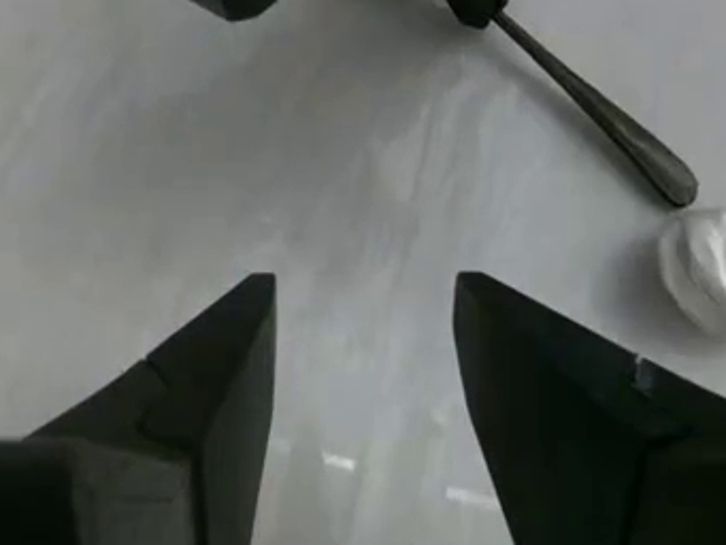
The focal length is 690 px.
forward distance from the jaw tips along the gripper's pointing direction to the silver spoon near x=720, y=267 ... 70 millimetres
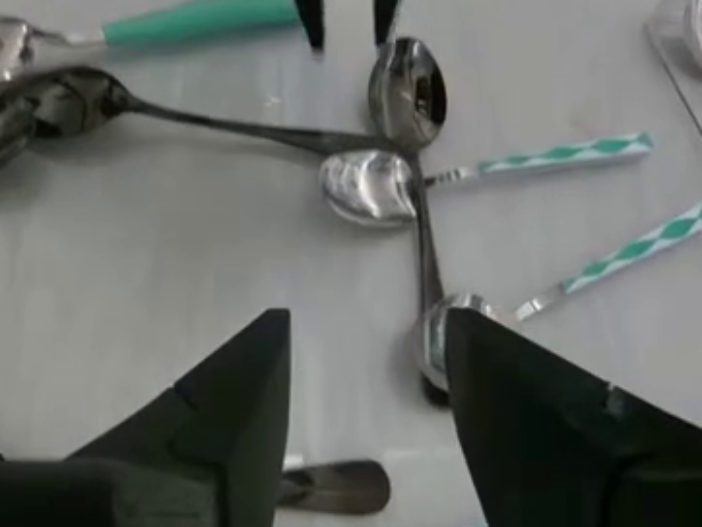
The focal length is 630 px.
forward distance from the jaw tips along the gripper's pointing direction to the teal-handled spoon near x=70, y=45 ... 198 millimetres
